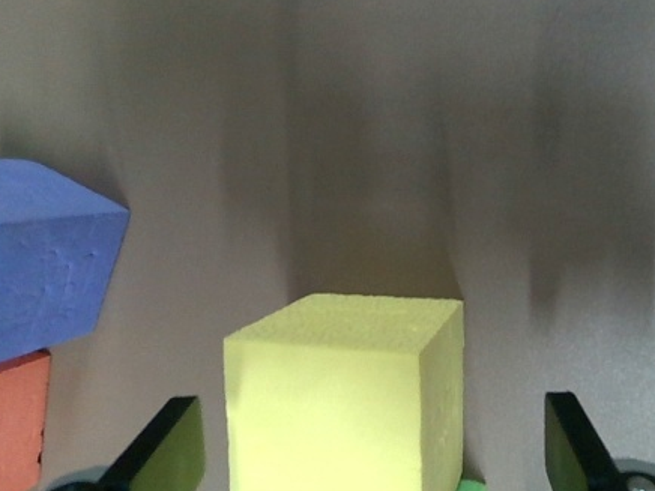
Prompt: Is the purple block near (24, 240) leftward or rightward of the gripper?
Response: Left.

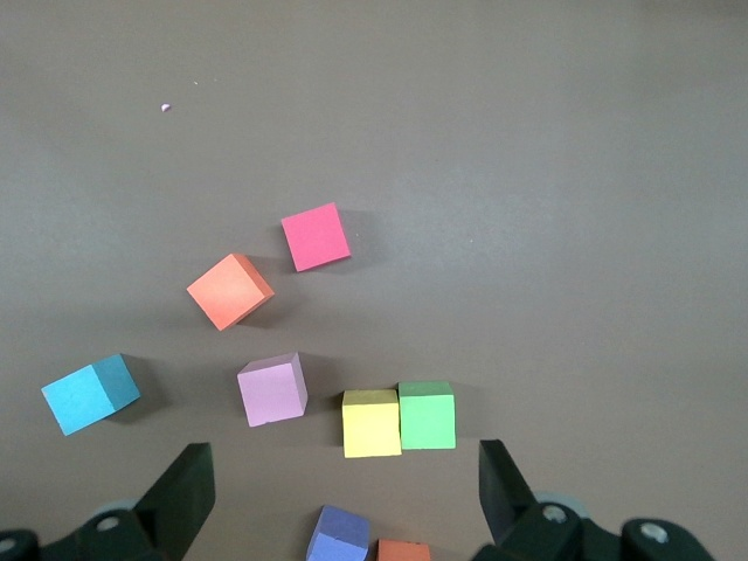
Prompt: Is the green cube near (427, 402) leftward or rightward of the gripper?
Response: Right.

